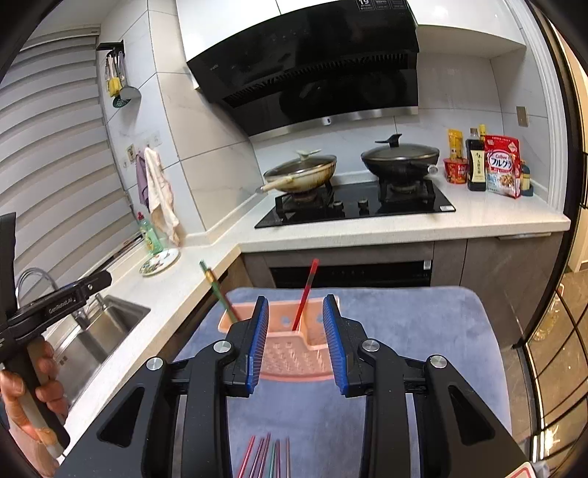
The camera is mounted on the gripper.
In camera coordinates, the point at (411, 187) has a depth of 805 mm.
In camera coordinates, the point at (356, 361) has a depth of 71 mm.
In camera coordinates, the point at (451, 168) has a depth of 813 mm.
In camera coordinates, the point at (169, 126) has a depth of 667 mm.
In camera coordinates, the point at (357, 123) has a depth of 997 mm.
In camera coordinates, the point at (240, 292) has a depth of 650 mm.
